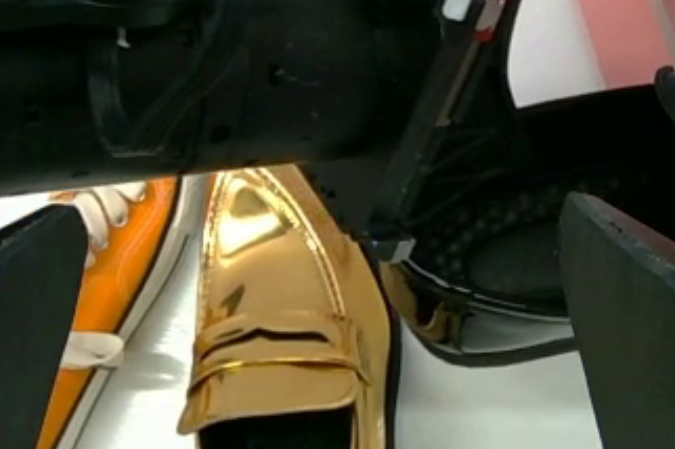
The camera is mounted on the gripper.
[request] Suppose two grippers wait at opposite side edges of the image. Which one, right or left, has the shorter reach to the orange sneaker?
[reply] left
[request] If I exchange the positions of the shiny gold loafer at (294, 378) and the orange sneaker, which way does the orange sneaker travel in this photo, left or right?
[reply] right
